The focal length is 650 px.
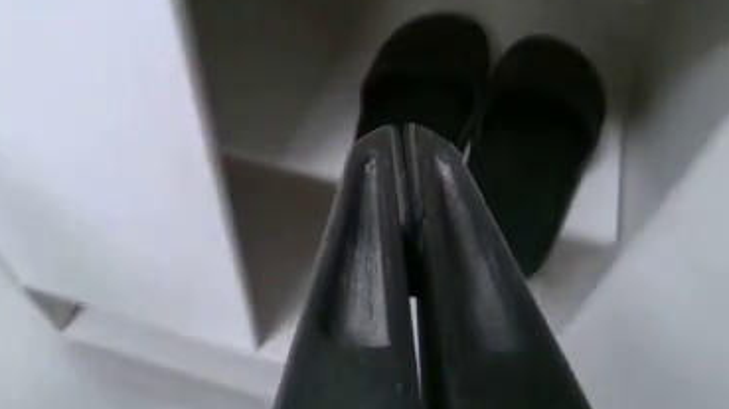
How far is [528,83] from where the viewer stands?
0.484 metres

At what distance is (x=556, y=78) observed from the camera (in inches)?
19.13

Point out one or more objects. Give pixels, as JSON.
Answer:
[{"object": "black slippers", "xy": [488, 107]}]

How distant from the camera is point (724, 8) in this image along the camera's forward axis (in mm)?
379

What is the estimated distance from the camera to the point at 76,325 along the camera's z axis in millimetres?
762

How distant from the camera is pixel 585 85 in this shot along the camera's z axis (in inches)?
19.09
